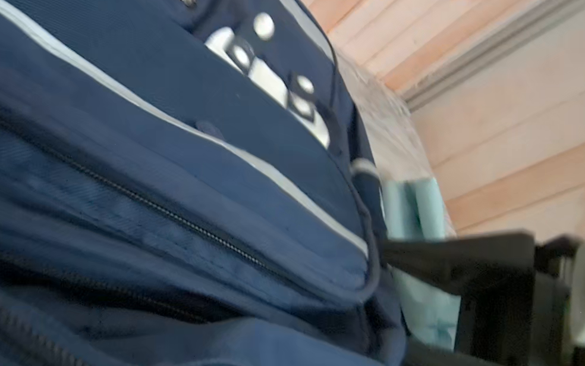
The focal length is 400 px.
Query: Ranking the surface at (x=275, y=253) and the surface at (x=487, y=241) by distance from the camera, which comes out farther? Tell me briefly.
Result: Farther: the surface at (x=487, y=241)
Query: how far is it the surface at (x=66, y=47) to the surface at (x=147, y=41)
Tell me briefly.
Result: 5.6 centimetres
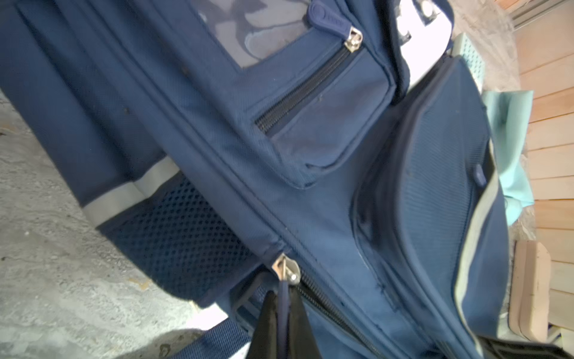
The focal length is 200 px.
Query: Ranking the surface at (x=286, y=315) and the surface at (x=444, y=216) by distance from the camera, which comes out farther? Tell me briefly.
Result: Farther: the surface at (x=444, y=216)
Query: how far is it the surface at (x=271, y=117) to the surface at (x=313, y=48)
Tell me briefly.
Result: 5.6 centimetres
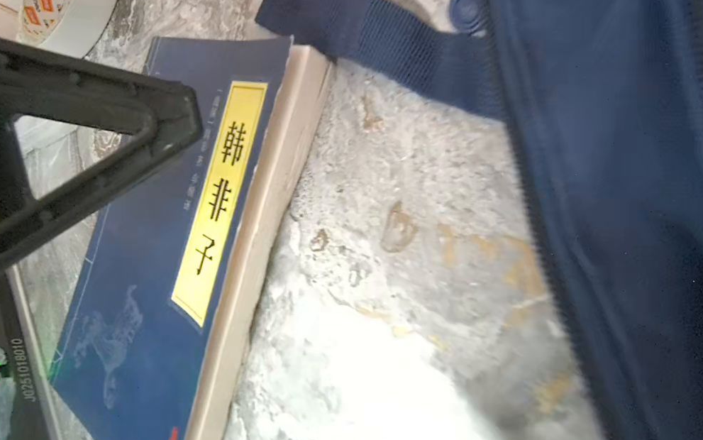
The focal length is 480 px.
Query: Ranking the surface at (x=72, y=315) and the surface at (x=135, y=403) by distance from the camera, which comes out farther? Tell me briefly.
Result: Farther: the surface at (x=72, y=315)
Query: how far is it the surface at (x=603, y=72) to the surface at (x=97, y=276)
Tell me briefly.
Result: 24.0 centimetres
